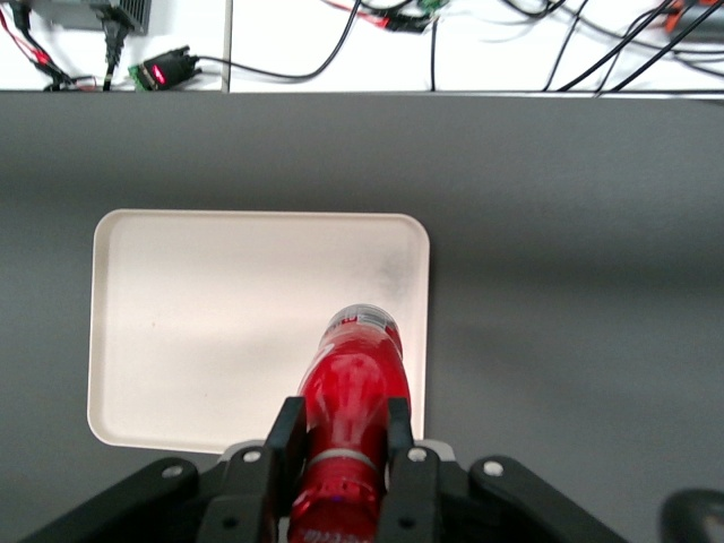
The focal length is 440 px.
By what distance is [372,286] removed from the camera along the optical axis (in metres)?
0.466

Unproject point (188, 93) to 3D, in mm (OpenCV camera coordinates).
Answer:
(-201, -201, 486)

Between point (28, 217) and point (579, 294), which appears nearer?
point (579, 294)

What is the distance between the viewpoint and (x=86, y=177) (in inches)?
19.57

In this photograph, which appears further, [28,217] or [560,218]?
[28,217]

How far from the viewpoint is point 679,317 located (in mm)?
440

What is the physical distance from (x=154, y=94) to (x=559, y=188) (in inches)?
17.99

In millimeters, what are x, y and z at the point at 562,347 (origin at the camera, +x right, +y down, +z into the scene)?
(202, 79, 449)

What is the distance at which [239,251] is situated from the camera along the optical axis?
0.480 metres

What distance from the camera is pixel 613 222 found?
1.463 ft

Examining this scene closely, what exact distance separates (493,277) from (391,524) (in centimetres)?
40.2

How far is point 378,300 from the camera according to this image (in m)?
0.465

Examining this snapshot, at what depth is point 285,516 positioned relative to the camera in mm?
119

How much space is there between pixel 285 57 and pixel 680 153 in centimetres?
43.0

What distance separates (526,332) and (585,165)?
18.3 cm

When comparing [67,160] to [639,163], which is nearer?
[639,163]

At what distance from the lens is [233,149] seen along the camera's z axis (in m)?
0.481
